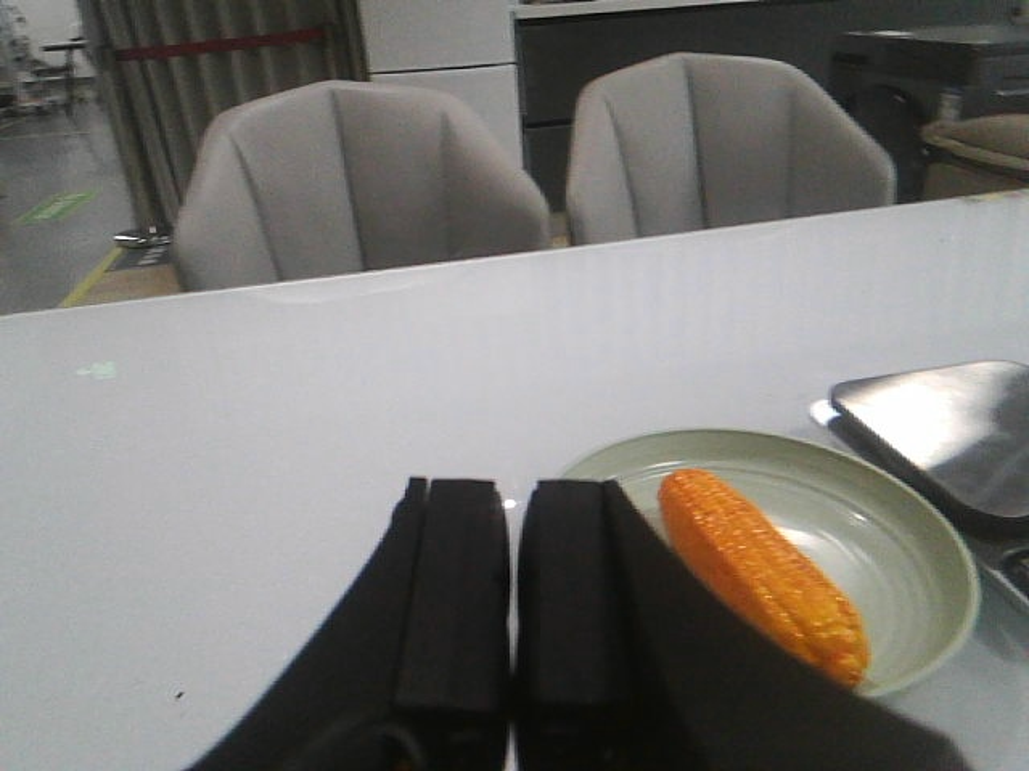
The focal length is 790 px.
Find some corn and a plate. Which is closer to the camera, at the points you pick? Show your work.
Corn: at (724, 537), depth ≈ 35.1 cm
Plate: at (870, 530), depth ≈ 39.8 cm
Compare the depths: 35.1 < 39.8
Answer: corn
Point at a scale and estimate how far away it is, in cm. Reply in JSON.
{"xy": [949, 426], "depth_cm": 43.4}
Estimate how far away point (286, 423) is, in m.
0.56
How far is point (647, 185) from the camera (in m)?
1.19
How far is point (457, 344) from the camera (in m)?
0.67
